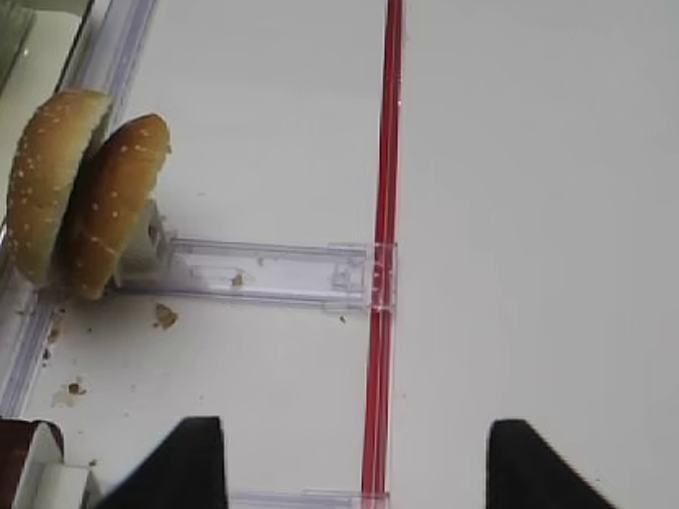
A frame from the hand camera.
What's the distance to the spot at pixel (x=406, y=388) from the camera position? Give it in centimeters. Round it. approximately 37 cm
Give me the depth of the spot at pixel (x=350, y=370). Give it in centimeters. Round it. approximately 38 cm
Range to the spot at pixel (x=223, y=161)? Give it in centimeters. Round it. approximately 45 cm
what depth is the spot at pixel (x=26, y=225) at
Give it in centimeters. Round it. approximately 32 cm
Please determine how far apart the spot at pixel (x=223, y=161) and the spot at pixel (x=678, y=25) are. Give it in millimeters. approximately 318 mm
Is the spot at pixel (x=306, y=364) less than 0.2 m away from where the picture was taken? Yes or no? no
